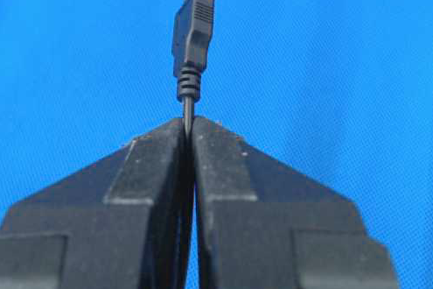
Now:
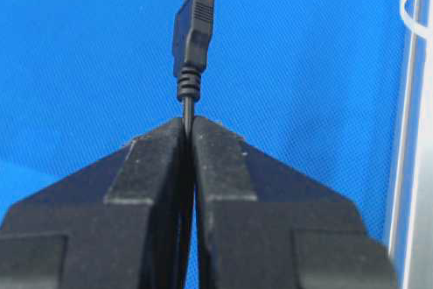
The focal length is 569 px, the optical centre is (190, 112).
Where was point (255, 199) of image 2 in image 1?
on the gripper
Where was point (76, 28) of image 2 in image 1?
hidden
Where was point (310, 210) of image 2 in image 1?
on the gripper
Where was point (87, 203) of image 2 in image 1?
on the gripper
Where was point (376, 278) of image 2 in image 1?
on the gripper
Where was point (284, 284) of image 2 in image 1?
on the gripper
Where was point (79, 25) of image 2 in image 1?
hidden
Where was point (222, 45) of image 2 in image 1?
hidden
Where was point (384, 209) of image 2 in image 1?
out of view
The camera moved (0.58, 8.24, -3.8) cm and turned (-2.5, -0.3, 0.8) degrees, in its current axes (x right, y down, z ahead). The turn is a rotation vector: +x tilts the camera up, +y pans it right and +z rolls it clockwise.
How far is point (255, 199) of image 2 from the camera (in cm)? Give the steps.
In image 1: it moves with the camera, so can't triangulate
Depth ~ 9.3 cm
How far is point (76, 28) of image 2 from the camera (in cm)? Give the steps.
In image 1: hidden, so can't triangulate
Depth ~ 26.0 cm
